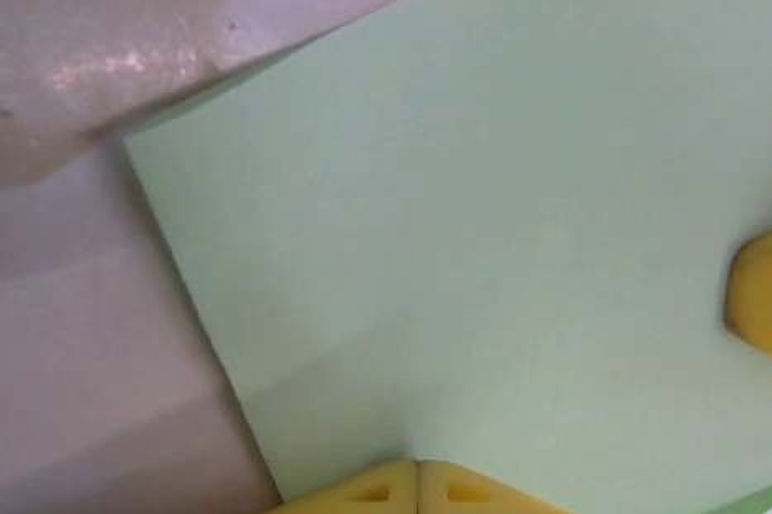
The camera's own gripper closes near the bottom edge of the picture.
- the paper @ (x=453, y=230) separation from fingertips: 4 cm.
